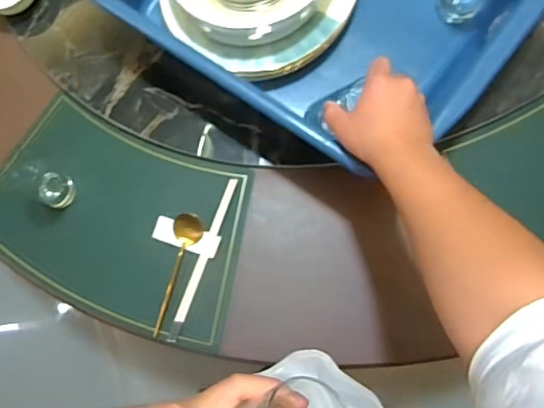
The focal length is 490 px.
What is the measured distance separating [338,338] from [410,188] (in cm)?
32.7

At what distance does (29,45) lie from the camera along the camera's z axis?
0.80m

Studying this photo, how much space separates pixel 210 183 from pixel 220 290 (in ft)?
0.55

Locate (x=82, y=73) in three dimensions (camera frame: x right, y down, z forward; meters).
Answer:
(-0.318, -0.218, 0.806)

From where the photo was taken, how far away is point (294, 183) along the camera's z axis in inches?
30.85

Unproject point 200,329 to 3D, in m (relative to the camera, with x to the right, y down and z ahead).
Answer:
(-0.112, 0.197, 0.741)

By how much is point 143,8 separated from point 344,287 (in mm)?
538

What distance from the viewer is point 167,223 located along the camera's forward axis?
0.75m

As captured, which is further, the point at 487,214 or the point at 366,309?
the point at 366,309

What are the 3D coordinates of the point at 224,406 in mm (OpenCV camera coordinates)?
(-35, 151, 347)

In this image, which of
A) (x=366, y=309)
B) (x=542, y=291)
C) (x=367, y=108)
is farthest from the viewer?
(x=366, y=309)

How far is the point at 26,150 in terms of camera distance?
2.573ft

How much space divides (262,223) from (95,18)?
17.22 inches

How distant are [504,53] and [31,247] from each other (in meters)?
0.75

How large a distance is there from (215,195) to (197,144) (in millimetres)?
87

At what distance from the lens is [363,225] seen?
765 mm

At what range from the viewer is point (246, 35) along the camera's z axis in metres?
0.72

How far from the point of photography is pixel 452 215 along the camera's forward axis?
1.542ft

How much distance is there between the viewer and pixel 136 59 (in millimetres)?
809

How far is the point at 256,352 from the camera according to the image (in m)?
0.75

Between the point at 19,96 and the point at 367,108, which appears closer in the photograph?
the point at 367,108

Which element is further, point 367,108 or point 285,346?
point 285,346

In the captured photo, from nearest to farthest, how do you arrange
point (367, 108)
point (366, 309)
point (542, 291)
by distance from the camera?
point (542, 291), point (367, 108), point (366, 309)
